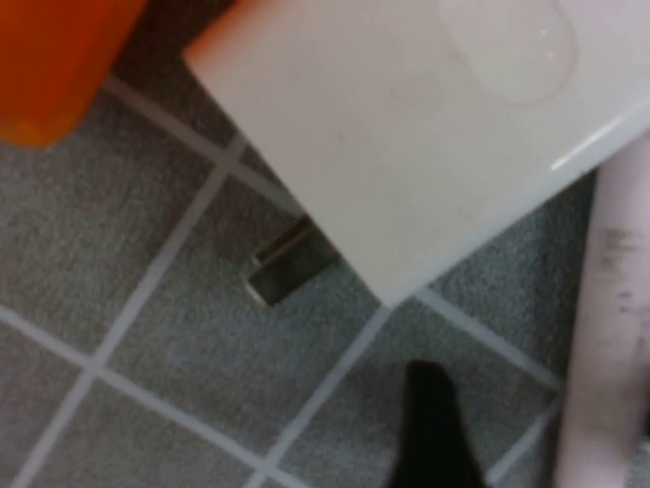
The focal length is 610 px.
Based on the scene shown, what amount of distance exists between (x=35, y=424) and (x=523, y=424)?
0.328ft

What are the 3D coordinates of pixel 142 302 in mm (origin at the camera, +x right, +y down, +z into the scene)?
(-34, 10, 119)

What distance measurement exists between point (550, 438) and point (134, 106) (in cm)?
10.3

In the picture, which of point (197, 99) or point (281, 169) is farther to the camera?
point (197, 99)

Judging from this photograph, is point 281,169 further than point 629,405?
No

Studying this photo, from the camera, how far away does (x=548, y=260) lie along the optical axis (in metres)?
0.115

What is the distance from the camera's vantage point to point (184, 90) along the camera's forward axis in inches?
4.23

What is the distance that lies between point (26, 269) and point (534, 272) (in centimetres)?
9.6

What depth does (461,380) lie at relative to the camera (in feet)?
0.400

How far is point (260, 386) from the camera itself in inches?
4.86

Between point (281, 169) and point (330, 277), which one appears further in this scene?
point (330, 277)

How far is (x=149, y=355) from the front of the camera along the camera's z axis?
0.122m

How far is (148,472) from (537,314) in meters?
0.086

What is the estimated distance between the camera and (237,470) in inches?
5.08

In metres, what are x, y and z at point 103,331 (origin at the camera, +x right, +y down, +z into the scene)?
(-0.043, 0.016, 0.121)

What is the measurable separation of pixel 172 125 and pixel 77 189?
0.021m

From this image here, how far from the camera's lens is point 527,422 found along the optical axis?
0.409 ft

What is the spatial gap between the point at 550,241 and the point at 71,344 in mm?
94

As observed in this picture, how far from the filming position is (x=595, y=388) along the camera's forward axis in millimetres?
115

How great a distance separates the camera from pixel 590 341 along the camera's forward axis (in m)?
0.113

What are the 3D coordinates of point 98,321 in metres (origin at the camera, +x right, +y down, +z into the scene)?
(-0.044, 0.014, 0.120)
